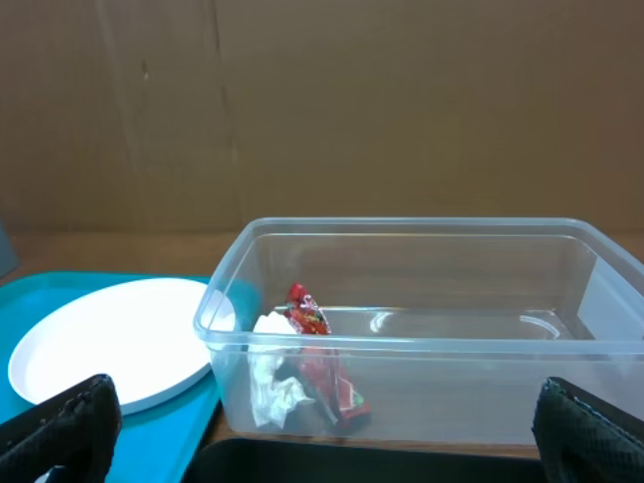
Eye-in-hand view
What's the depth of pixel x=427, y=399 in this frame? 27.6 cm, roughly.
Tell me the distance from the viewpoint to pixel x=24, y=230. It's roughly 67.5 cm from the lens.
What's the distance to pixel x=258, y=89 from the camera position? Pixel x=258, y=89 sits about 55.2 cm away.
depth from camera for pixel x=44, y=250 The depth is 61.2 cm.
